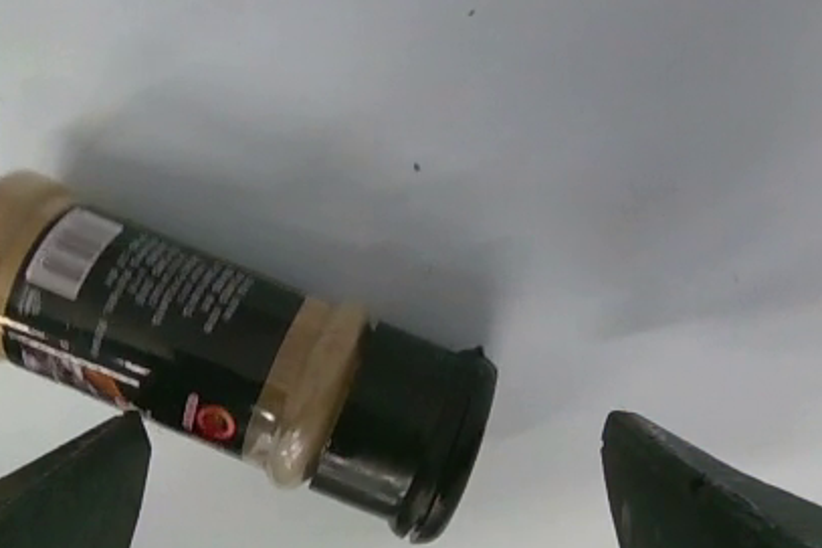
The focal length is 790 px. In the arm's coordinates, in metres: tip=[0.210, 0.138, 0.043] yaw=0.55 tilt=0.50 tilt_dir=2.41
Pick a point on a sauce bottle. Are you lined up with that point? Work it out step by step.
Sauce bottle: pixel (348, 407)
Spot straight below the gripper: (370, 431)
Offset right in the picture ~ -0.004 m
Offset up in the picture ~ 0.006 m
Picture right, in the arm's axes = (cos(yaw), sin(yaw)) = (cos(0.55), sin(0.55)) = (0.853, 0.523)
Picture up, in the arm's axes = (-sin(yaw), cos(yaw)) = (-0.523, 0.853)
Move = offset right * picture right + offset up * picture up = -0.004 * (0.853, 0.523) + 0.006 * (-0.523, 0.853) = (-0.007, 0.003) m
New position = tip + move = (0.210, 0.138) + (-0.007, 0.003) = (0.203, 0.141) m
Distance to move = sqrt((-0.007)**2 + 0.003**2) = 0.008 m
Lined up (within 0.02 m)? 0.008 < 0.02, so yes
